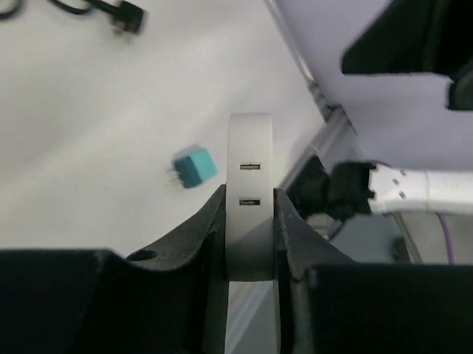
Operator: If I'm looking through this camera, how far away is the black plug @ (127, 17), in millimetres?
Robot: Roughly 395 millimetres from the viewpoint.
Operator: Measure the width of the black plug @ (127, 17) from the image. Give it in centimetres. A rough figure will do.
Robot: About 3 centimetres, judging by the image.
